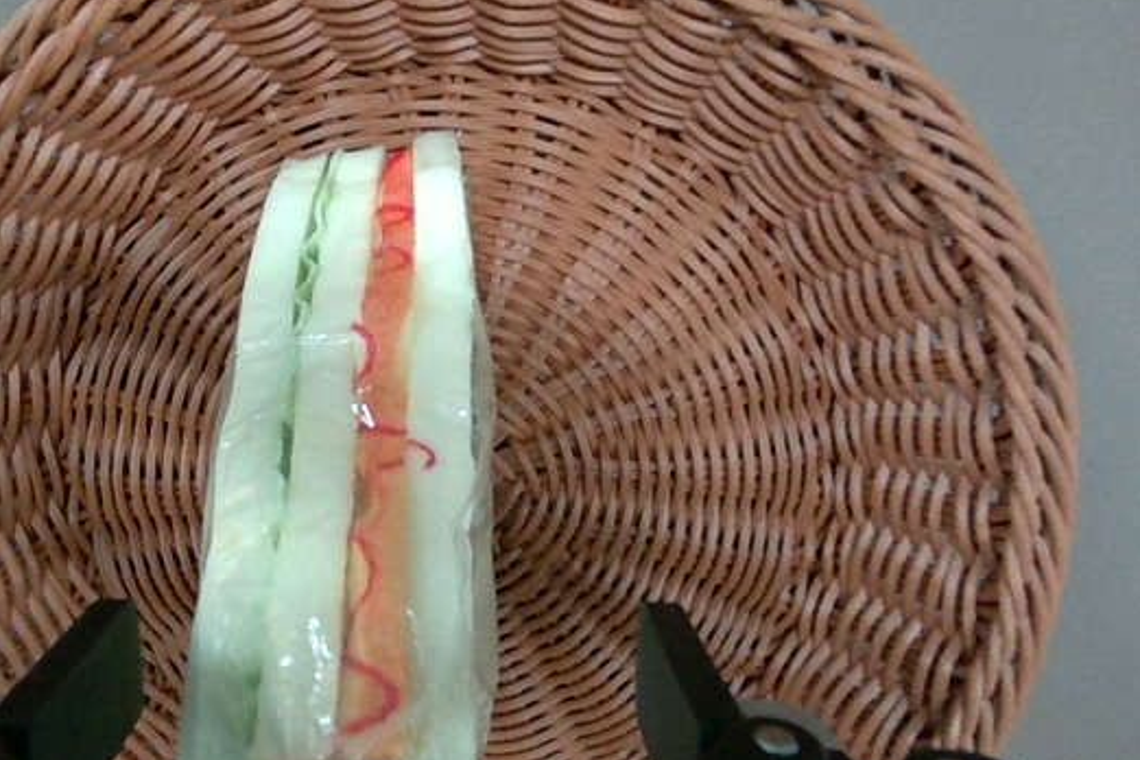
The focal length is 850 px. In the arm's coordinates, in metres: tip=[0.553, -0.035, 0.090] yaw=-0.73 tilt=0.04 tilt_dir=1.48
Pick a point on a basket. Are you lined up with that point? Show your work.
Basket: pixel (802, 289)
Going straight down, the gripper lands at: (395, 616)
Offset right in the image ~ 0.105 m
Offset up in the image ~ 0.058 m
Image right, in the arm's axes = (cos(yaw), sin(yaw)) = (cos(-0.73), sin(-0.73)) = (0.745, -0.667)
Image up, in the arm's axes = (-sin(yaw), cos(yaw)) = (0.667, 0.745)
Move = offset right * image right + offset up * image up = 0.105 * (0.745, -0.667) + 0.058 * (0.667, 0.745) = (0.117, -0.027) m
Target = tip + move = (0.553, -0.035) + (0.117, -0.027) = (0.670, -0.062) m
Length of the move = sqrt(0.117**2 + (-0.027)**2) = 0.120 m
Lined up (within 0.02 m)? 0.120 >= 0.02, so no
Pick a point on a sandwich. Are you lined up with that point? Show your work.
Sandwich: pixel (350, 509)
Going straight down, the gripper lands at: (395, 616)
Offset right in the image ~ -0.006 m
Offset up in the image ~ 0.025 m
Image right, in the arm's axes = (cos(yaw), sin(yaw)) = (cos(-0.73), sin(-0.73)) = (0.745, -0.667)
Image up, in the arm's axes = (-sin(yaw), cos(yaw)) = (0.667, 0.745)
Move = offset right * image right + offset up * image up = -0.006 * (0.745, -0.667) + 0.025 * (0.667, 0.745) = (0.012, 0.023) m
Target = tip + move = (0.553, -0.035) + (0.012, 0.023) = (0.565, -0.012) m
Length of the move = sqrt(0.012**2 + 0.023**2) = 0.026 m
Lined up (within 0.02 m)? 0.026 >= 0.02, so no
